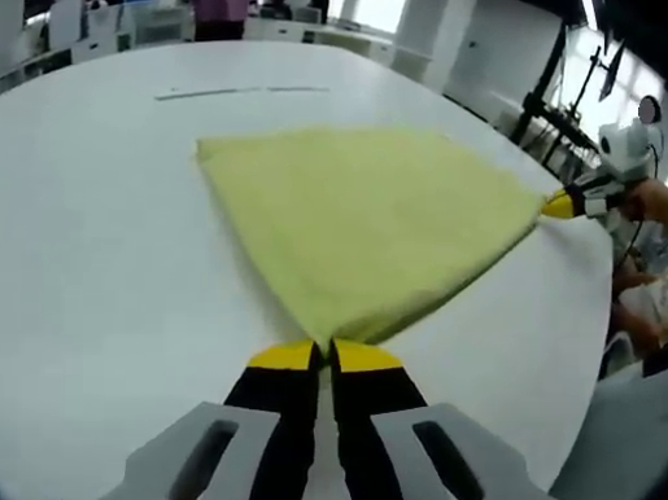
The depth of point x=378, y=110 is 41.3 cm.
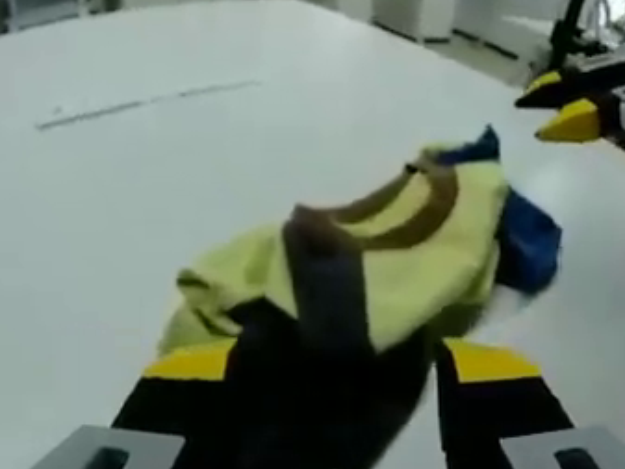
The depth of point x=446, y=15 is 379.7 cm.
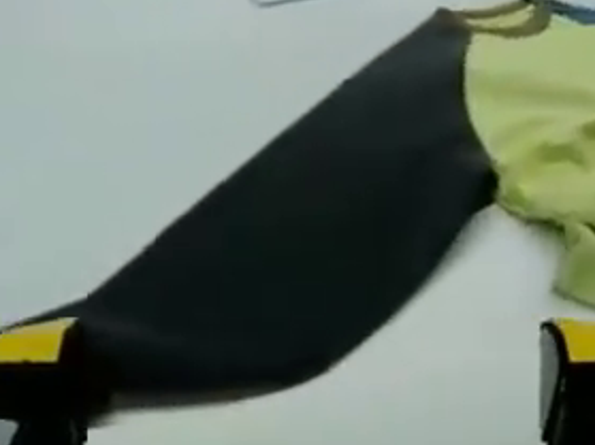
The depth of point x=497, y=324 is 19.1 cm.
